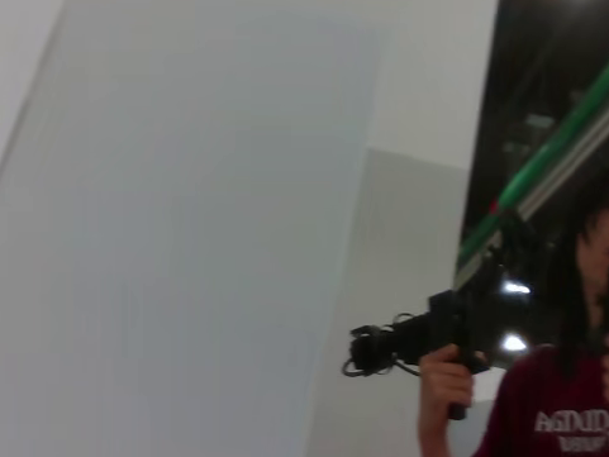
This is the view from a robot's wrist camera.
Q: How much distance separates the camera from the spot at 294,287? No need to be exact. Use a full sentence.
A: In this image, the depth of the spot at 294,287 is roughly 86cm.
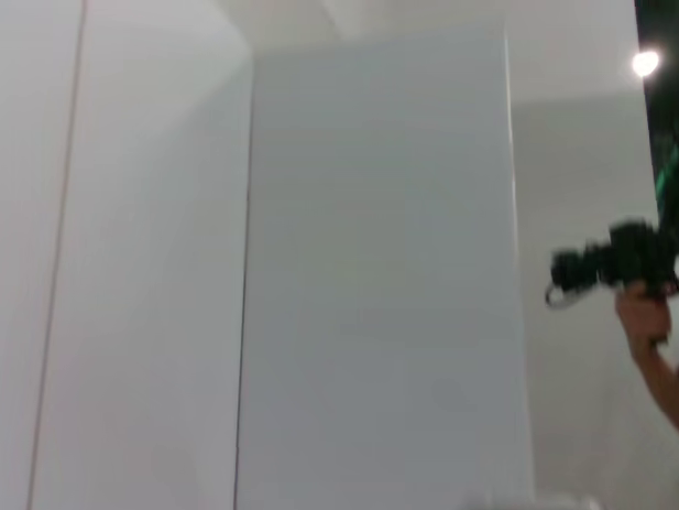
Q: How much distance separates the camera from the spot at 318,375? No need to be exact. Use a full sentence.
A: In this image, the depth of the spot at 318,375 is roughly 92cm.
